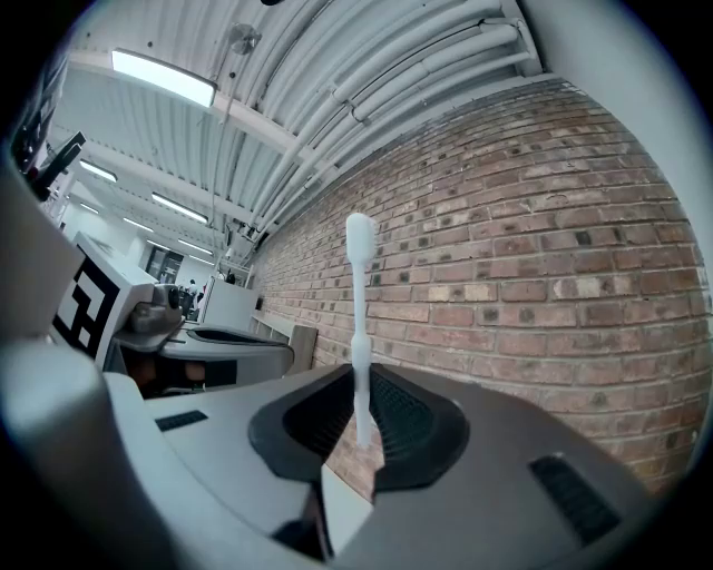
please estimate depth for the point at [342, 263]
Around 0.817 metres.
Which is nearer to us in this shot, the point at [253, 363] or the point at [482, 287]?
The point at [253, 363].
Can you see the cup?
No.
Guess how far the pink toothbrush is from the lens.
Not in this picture.
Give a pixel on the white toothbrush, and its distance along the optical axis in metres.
[359, 311], 0.115 metres
